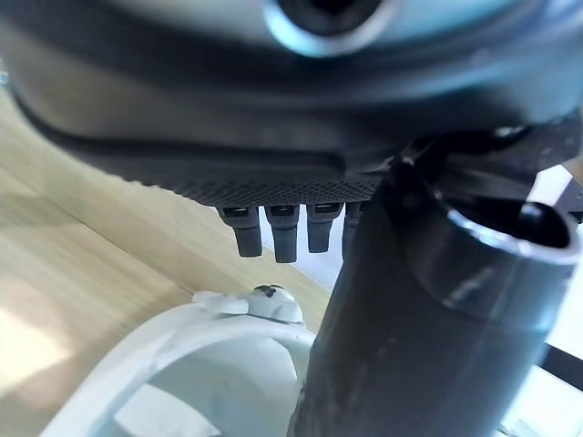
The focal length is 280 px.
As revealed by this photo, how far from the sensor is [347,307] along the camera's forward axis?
0.065m

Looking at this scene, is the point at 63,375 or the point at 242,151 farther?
the point at 63,375

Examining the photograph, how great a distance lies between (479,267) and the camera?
0.153 feet

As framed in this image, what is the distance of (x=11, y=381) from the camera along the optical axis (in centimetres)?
11.6

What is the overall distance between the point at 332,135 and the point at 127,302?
0.732 ft

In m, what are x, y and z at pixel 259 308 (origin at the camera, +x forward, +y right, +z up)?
(0.197, -0.032, -0.056)

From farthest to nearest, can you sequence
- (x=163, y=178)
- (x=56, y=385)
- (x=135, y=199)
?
(x=135, y=199) → (x=56, y=385) → (x=163, y=178)

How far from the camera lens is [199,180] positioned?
6.6 cm

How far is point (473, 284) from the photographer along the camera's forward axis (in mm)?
48

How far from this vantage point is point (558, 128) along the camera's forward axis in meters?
0.051

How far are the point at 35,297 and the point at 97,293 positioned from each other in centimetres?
3.7

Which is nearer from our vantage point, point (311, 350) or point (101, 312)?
point (311, 350)

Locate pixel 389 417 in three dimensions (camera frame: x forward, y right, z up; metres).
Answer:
(0.060, 0.018, -0.041)

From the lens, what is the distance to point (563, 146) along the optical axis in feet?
0.176

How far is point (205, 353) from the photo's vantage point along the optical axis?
17.3 cm

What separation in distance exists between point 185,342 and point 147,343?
0.019 meters

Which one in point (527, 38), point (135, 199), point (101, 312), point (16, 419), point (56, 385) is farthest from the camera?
point (135, 199)

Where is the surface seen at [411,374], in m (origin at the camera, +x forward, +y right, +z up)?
(0.056, 0.022, -0.029)

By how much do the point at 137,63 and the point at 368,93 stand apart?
3.4 centimetres

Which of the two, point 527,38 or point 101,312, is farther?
point 101,312

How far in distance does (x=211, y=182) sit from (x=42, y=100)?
1.28 inches

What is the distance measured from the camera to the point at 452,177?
5.3 centimetres
